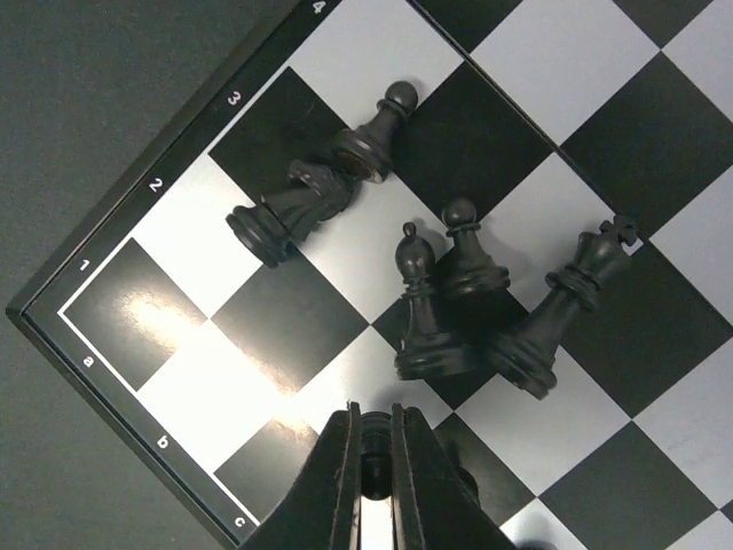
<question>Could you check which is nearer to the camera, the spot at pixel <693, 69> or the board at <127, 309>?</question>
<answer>That would be the spot at pixel <693, 69>.</answer>
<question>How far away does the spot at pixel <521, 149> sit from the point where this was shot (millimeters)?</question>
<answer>About 110 millimeters from the camera.</answer>
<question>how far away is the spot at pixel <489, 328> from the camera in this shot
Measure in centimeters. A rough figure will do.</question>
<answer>I'd say 11 centimeters.</answer>
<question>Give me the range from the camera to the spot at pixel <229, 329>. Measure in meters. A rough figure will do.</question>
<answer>I'd say 0.12 meters.</answer>
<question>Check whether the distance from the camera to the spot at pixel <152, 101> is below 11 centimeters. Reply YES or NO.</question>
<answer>NO</answer>
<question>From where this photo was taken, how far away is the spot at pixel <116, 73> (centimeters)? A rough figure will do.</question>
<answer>About 14 centimeters from the camera.</answer>
